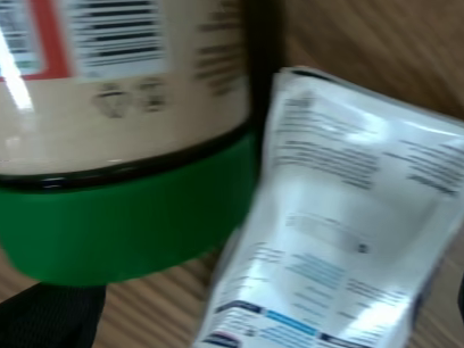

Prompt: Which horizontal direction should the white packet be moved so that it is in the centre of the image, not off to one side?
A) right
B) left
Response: B

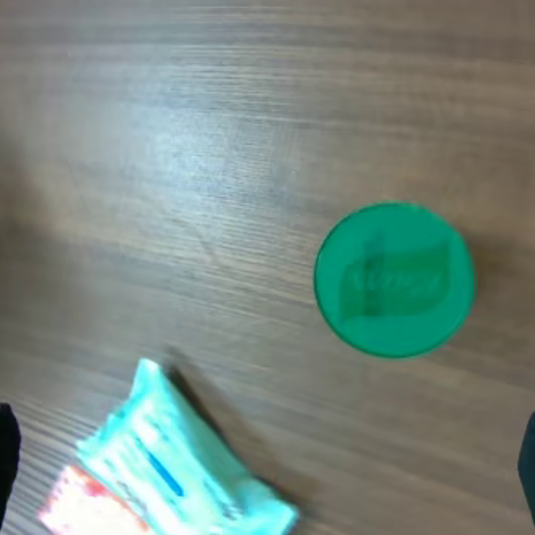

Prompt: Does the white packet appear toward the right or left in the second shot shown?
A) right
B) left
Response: B

